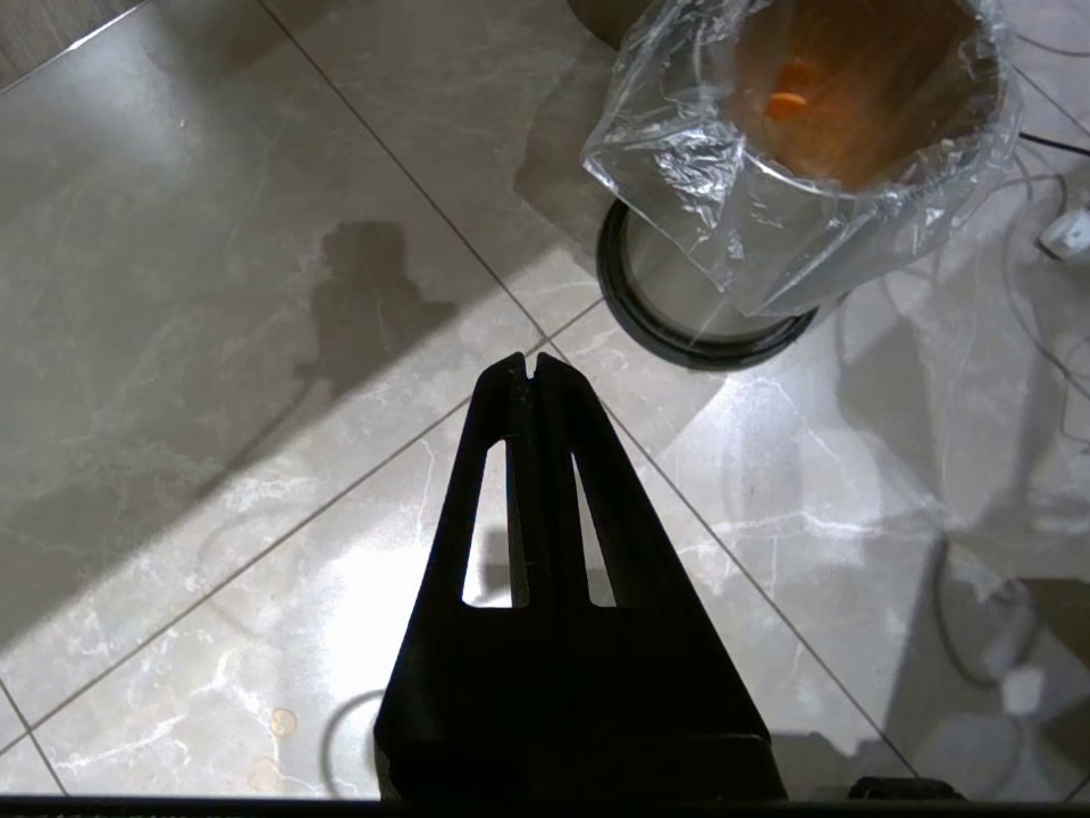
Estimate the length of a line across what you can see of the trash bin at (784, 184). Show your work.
Actual span ~ 23.6 cm
Endpoints: (605, 184), (992, 184)
Apparent span = 992 - 605 = 387 px
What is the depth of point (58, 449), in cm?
72.4
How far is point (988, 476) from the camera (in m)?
0.705
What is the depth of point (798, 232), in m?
0.453
